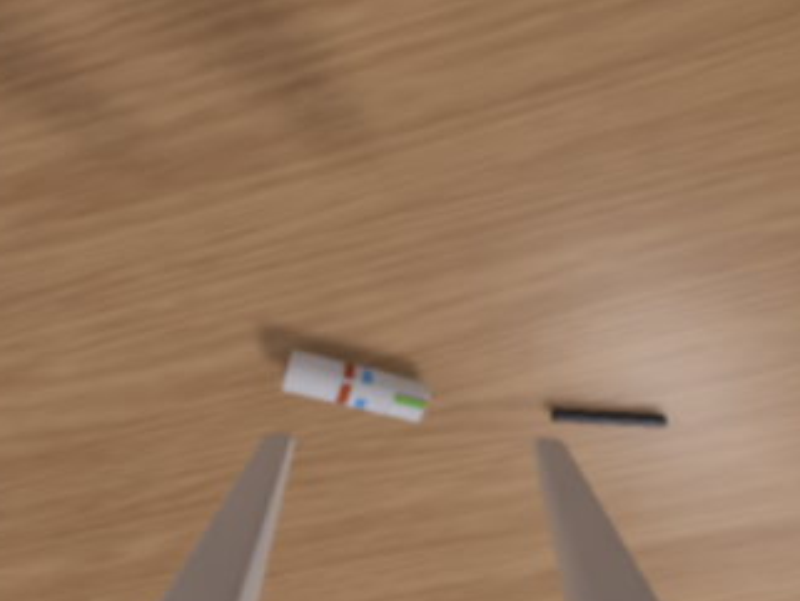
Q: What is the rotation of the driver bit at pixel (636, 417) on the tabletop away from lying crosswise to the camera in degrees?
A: 5
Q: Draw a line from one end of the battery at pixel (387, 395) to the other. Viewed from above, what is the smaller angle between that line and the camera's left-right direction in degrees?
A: 18
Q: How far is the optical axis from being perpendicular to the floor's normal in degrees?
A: 60
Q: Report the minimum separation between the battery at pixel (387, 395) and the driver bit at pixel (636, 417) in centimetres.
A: 5.1
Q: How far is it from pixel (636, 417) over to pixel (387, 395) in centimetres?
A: 9.8
